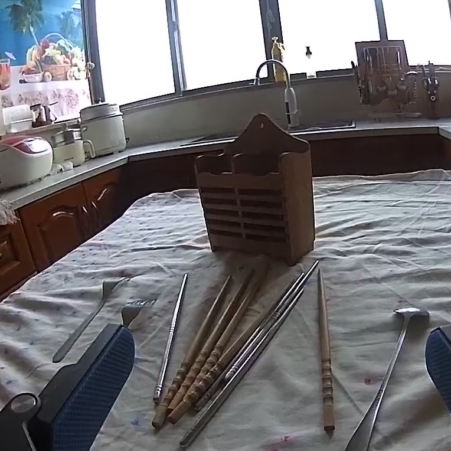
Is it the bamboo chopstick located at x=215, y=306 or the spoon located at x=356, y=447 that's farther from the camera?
The bamboo chopstick.

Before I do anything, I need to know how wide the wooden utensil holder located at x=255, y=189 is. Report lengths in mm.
Around 157 mm.

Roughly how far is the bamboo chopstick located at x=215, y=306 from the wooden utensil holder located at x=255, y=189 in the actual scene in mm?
Around 155 mm.

